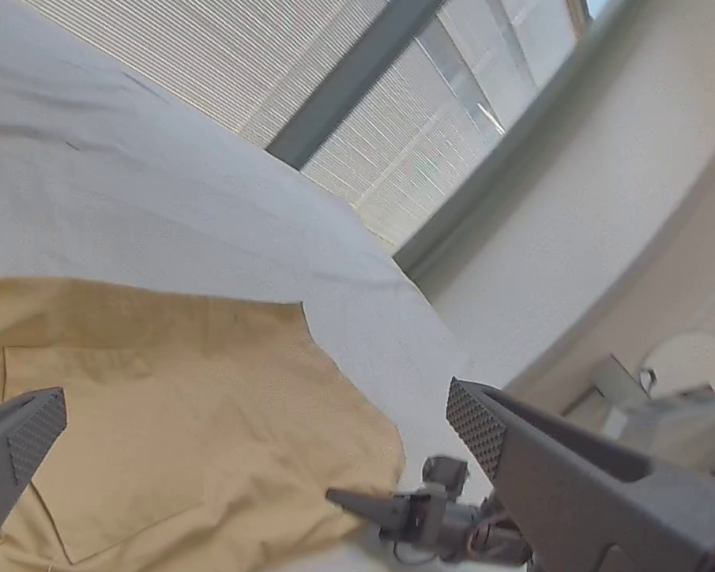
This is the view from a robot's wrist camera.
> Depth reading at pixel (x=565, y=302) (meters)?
1.97 m.
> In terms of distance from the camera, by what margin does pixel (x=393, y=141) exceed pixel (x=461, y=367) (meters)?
0.63 m.
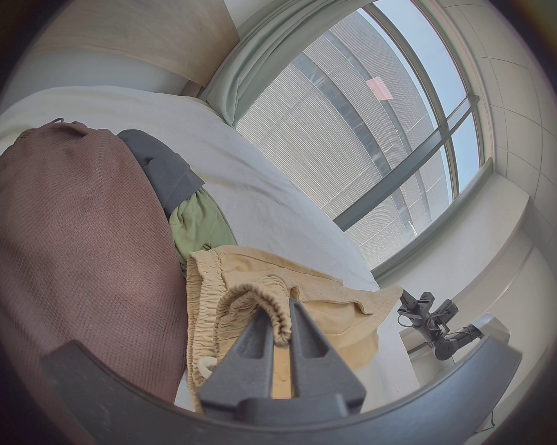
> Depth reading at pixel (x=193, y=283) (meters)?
0.13 m.
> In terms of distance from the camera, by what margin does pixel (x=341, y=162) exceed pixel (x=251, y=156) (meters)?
0.48 m.
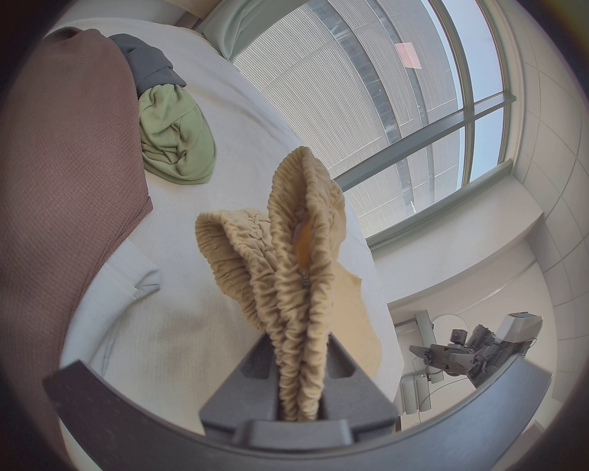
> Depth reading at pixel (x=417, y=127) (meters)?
1.03 m.
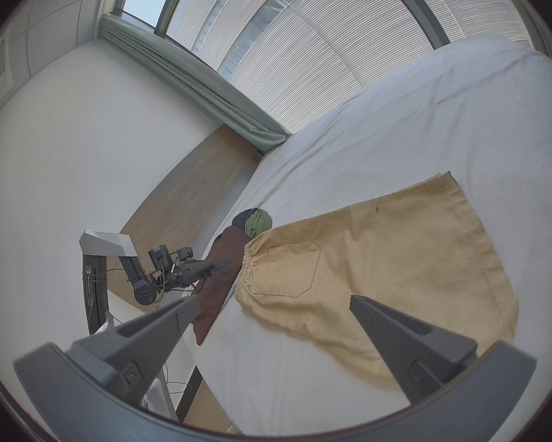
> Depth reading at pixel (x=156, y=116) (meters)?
0.94 m.
